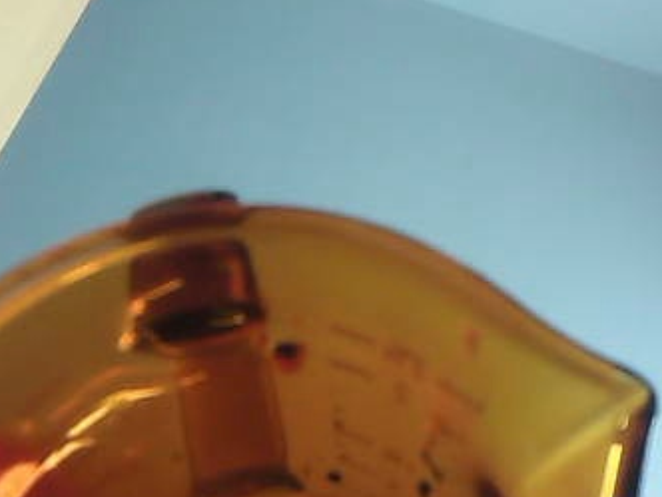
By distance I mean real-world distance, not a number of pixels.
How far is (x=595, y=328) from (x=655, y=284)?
8.45 inches

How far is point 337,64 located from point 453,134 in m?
0.352

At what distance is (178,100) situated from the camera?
214.7 centimetres

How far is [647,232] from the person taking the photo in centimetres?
218.9

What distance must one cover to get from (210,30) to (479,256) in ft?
2.949

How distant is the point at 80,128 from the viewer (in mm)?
2048

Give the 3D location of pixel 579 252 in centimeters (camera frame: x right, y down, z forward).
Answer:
(58.4, 0.9, 212.2)

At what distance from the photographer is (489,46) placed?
2.458 m

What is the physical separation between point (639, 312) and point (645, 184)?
385 mm

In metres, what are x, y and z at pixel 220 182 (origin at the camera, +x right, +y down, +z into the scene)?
(-0.248, -0.148, 2.030)

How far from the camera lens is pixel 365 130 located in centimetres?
221.1

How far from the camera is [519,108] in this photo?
234.3 cm

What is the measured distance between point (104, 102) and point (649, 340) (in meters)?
1.350

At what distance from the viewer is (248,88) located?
2.213m

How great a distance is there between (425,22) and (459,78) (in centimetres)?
21.7

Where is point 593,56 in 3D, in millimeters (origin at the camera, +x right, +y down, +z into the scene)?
(734, -536, 2498)

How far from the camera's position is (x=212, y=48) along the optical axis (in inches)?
89.22

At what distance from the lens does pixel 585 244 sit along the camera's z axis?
7.021ft
